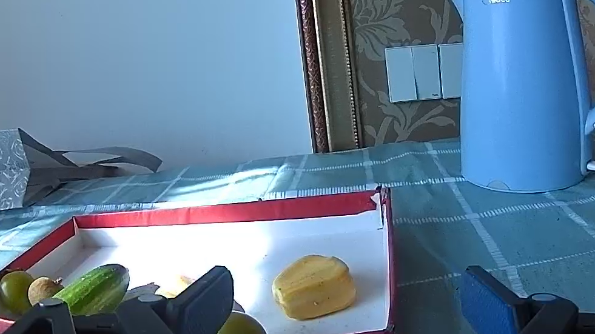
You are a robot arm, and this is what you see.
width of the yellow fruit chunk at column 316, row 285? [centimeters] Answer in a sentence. I'd say 5.0 cm.
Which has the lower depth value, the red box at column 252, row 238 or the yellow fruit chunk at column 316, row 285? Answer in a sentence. The yellow fruit chunk is closer to the camera.
